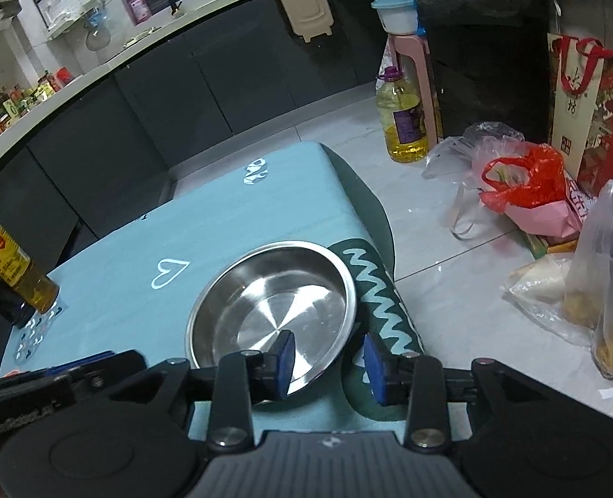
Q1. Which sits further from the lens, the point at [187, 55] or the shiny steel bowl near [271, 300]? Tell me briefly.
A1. Probably the point at [187, 55].

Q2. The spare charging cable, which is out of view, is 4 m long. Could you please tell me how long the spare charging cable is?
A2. It is 4 m long.

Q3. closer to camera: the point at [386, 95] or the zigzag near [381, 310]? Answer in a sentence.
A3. Pretty sure it's the zigzag near [381, 310].

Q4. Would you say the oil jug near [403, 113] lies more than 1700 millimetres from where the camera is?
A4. no

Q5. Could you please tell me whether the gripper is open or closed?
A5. The gripper is open.

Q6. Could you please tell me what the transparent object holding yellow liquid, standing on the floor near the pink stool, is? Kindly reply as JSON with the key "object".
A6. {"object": "bottle"}

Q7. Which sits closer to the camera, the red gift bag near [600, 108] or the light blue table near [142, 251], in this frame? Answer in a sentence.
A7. That's the light blue table.

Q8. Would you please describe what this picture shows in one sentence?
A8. A black gripper is in front of a shiny metal bowl on a table with a light blue cover, in a kitchen with dark cabinets, a bottle of yellow liquid and several bags on the tiled floor.

